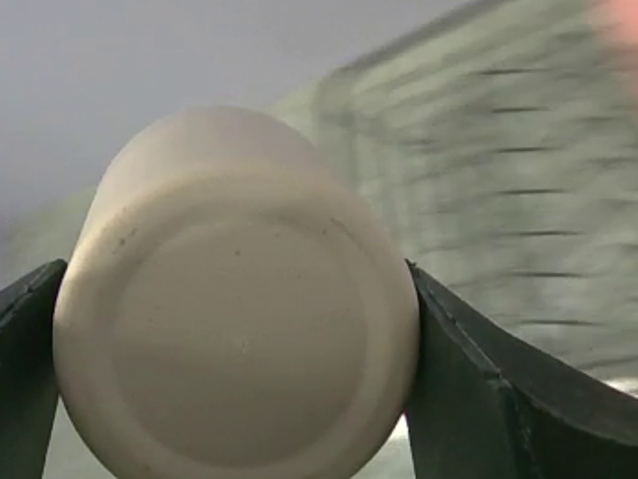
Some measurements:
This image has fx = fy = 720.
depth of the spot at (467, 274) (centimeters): 57.0
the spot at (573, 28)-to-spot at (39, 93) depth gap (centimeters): 13.1
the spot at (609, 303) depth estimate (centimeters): 50.5
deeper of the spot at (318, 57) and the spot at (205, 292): spot at (318, 57)
